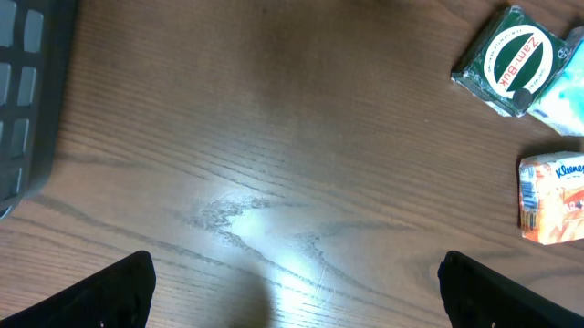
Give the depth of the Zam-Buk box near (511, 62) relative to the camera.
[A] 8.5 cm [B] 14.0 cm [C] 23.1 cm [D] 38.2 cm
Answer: [C] 23.1 cm
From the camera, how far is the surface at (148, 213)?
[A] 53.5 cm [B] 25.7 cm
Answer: [B] 25.7 cm
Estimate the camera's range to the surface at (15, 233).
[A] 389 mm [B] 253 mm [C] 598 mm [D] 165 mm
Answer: [B] 253 mm
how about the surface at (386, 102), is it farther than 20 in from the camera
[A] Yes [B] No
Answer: [B] No
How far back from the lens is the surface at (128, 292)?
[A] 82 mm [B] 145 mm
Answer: [A] 82 mm
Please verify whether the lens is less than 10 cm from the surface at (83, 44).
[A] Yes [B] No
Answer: [B] No
